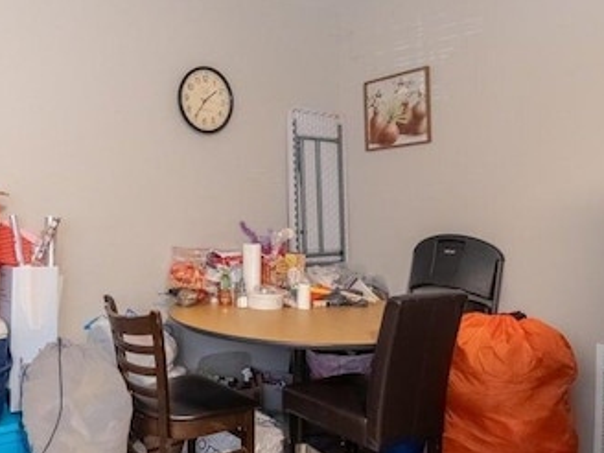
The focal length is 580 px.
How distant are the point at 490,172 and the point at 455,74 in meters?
0.52

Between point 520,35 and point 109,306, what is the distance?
7.11 ft

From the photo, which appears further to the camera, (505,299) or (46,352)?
(505,299)

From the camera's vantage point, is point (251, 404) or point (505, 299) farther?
point (505, 299)

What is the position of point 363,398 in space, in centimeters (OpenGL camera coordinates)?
(20, -61, -218)

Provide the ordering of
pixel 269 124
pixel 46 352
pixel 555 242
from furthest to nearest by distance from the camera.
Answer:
pixel 269 124, pixel 555 242, pixel 46 352

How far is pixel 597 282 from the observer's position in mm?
2652

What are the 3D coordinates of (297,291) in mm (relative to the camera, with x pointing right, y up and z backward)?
(-37, -301, -2743)

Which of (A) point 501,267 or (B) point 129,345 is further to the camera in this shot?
(A) point 501,267

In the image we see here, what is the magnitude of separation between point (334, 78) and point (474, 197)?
1142 millimetres

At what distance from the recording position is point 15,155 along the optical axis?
226 cm

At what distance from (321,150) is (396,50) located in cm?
68

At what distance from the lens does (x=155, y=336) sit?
1860 mm

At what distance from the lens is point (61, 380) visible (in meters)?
1.94

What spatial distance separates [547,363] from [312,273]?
1.20m

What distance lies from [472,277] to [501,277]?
123 millimetres

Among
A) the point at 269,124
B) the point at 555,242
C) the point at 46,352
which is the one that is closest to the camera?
the point at 46,352

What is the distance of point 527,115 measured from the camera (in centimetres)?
282

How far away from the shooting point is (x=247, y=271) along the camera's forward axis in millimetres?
2761

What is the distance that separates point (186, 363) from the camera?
9.76 feet

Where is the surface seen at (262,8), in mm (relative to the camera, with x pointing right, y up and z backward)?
(-230, 1214, -3204)

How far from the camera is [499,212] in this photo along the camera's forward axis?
2927mm

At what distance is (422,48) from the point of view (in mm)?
3174
